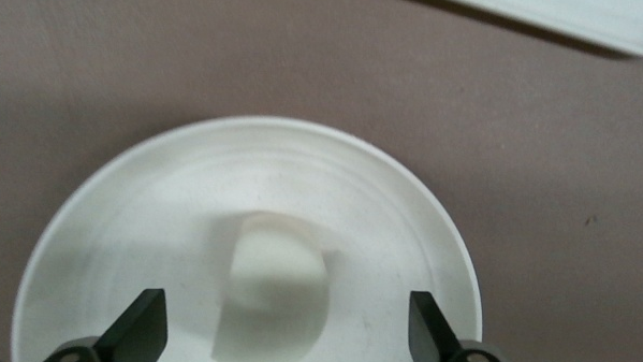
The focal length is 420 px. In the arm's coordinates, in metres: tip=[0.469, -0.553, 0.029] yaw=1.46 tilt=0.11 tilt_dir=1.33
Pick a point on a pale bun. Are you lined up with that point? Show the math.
Pale bun: at (273, 284)
Going straight down, the gripper lands at: (285, 292)
Gap right in the picture ≈ -0.006 m
Gap up in the picture ≈ 0.004 m
Picture right, in the arm's axes = (cos(yaw), sin(yaw)) = (cos(1.46), sin(1.46)) = (0.111, 0.994)
Picture up, in the arm's axes = (-sin(yaw), cos(yaw)) = (-0.994, 0.111)
Move = gap right × picture right + gap up × picture up = -0.006 × (0.111, 0.994) + 0.004 × (-0.994, 0.111) = (-0.005, -0.006) m
Goal = tip + move = (0.469, -0.553) + (-0.005, -0.006) = (0.464, -0.559) m
Length of the move = √((-0.005)² + (-0.006)²) = 0.008 m
Lined up (within 0.02 m)? 0.008 < 0.02, so yes
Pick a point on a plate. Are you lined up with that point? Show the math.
Plate: at (236, 131)
Going straight down, the gripper lands at: (285, 292)
Gap right in the picture ≈ -0.018 m
Gap up in the picture ≈ 0.072 m
Picture right, in the arm's axes = (cos(yaw), sin(yaw)) = (cos(1.46), sin(1.46)) = (0.111, 0.994)
Picture up, in the arm's axes = (-sin(yaw), cos(yaw)) = (-0.994, 0.111)
Move = gap right × picture right + gap up × picture up = -0.018 × (0.111, 0.994) + 0.072 × (-0.994, 0.111) = (-0.074, -0.010) m
Goal = tip + move = (0.469, -0.553) + (-0.074, -0.010) = (0.395, -0.563) m
Length of the move = √((-0.074)² + (-0.010)²) = 0.075 m
Lined up (within 0.02 m)? 0.075 ≥ 0.02, so no
